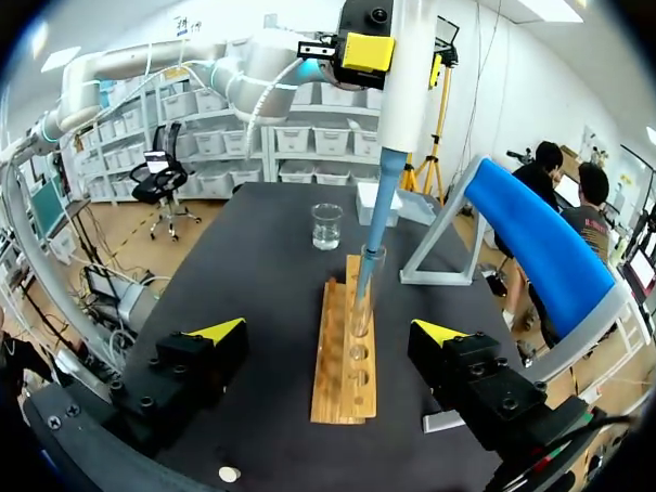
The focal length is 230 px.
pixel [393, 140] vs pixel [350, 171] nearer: pixel [393, 140]
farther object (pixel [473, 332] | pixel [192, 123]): pixel [192, 123]
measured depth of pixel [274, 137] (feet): 5.7
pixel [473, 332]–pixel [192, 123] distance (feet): 9.2
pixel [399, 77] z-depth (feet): 0.3
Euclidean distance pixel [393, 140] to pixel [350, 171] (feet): 6.9
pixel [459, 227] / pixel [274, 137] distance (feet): 6.5
